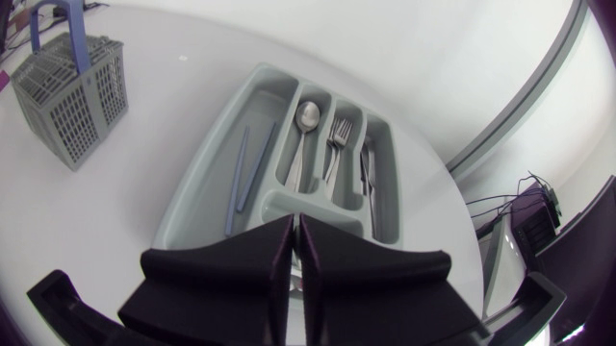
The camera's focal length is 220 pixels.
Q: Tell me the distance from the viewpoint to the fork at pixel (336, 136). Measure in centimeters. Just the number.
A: 38.9
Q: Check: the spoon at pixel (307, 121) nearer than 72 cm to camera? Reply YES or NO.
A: YES
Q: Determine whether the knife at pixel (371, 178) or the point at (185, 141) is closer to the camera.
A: point at (185, 141)
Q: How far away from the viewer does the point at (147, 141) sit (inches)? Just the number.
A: 10.0
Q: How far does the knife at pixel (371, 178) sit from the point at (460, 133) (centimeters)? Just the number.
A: 63.2
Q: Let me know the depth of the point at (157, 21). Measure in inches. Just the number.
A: 18.5
